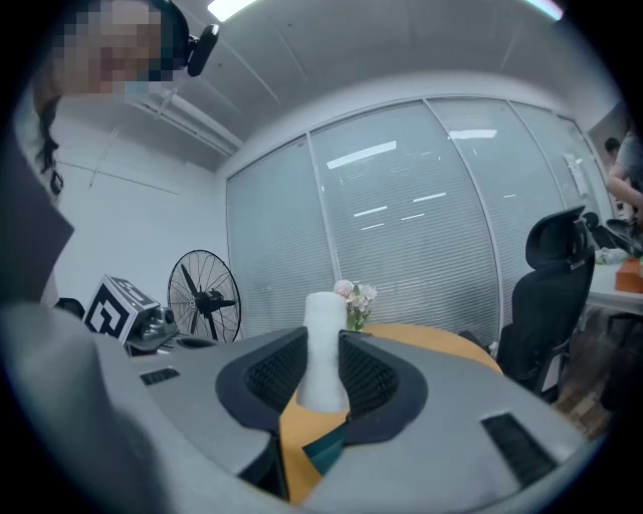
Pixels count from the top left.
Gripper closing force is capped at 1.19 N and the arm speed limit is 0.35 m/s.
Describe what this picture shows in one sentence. A gripper with two dark, ridged fingers is around a white cylinder on a round table in an office, with flowers, a fan, a chair and glass partitions behind.
Given pixel (371, 193) and pixel (195, 148), return the one closer to the camera. Return JSON. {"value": "pixel (371, 193)"}
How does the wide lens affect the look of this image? The scene is bent by fisheye distortion, and the corners are dark.
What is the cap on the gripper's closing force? 1.19 N
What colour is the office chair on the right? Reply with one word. Black
Range to the small white cylinder seen at (325, 351)? Use centimetres. Roughly is fine. Return JSON. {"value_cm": 10}
What is the Euclidean distance between pixel (307, 348) and pixel (371, 193)? Use centimetres. Roughly is fine. Return JSON. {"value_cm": 110}
Would pixel (447, 273) be farther from the viewpoint than pixel (307, 348)? Return JSON. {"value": true}
